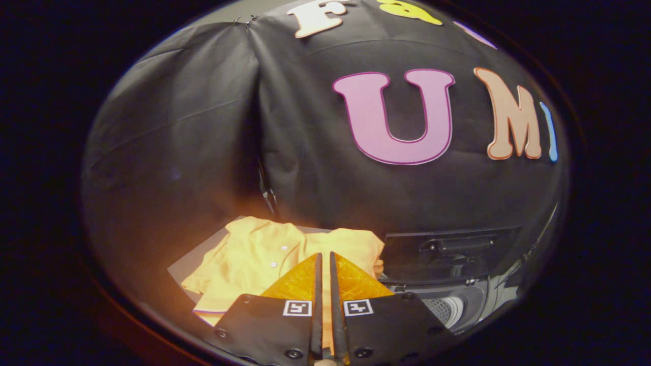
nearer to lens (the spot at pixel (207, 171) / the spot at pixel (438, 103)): the spot at pixel (438, 103)
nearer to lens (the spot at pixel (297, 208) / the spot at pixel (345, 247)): the spot at pixel (345, 247)
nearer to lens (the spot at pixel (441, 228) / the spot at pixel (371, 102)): the spot at pixel (371, 102)
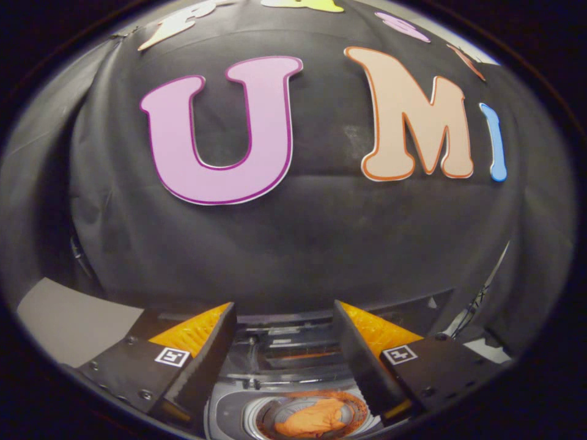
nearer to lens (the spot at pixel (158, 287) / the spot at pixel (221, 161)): the spot at pixel (221, 161)
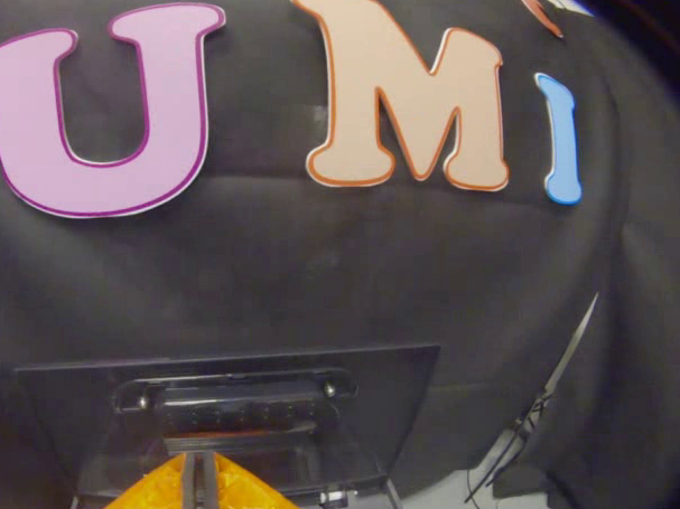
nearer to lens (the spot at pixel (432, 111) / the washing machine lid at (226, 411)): the washing machine lid at (226, 411)
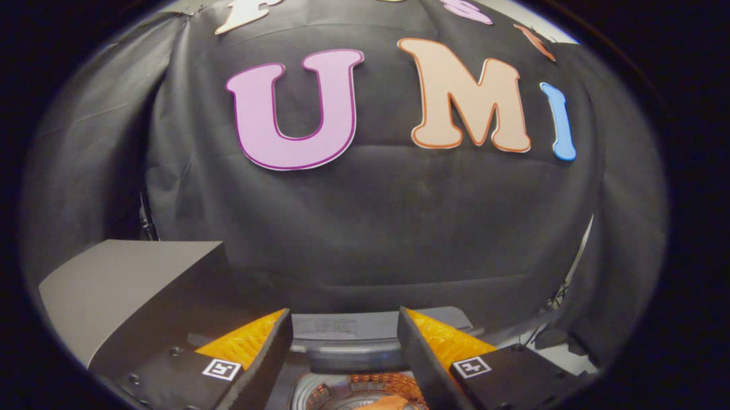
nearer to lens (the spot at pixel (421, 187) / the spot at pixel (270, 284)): the spot at pixel (421, 187)
